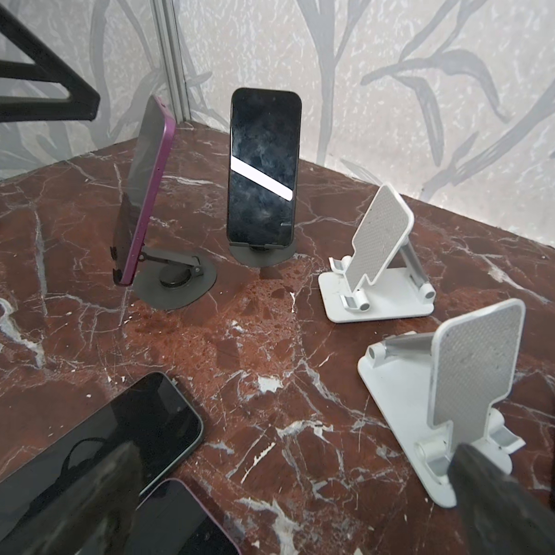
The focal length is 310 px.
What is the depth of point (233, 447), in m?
0.224
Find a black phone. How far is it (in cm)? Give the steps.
Position in the image: (264, 126)
Edges: (230, 166), (297, 170)
Size in pixels = √((297 - 230)² + (170 - 166)²) = 67 px
Real size ≈ 7.0 cm
Distance = focal length · real size / size in pixels = 310 · 7.0 / 67 = 32.4 cm
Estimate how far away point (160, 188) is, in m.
0.486
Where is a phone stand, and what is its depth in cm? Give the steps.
Position in the image: (360, 292)
Edges: (320, 274), (412, 248)
Size in pixels = √((412 - 320)² + (274 - 248)²) = 96 px
Real size ≈ 10.0 cm
Distance = focal length · real size / size in pixels = 310 · 10.0 / 96 = 32.3 cm
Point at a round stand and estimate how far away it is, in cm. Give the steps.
Position in the image: (252, 257)
Edges: (234, 257), (295, 250)
Size in pixels = √((295 - 234)² + (257 - 250)²) = 61 px
Real size ≈ 7.5 cm
Distance = focal length · real size / size in pixels = 310 · 7.5 / 61 = 38.1 cm
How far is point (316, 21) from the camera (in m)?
0.490
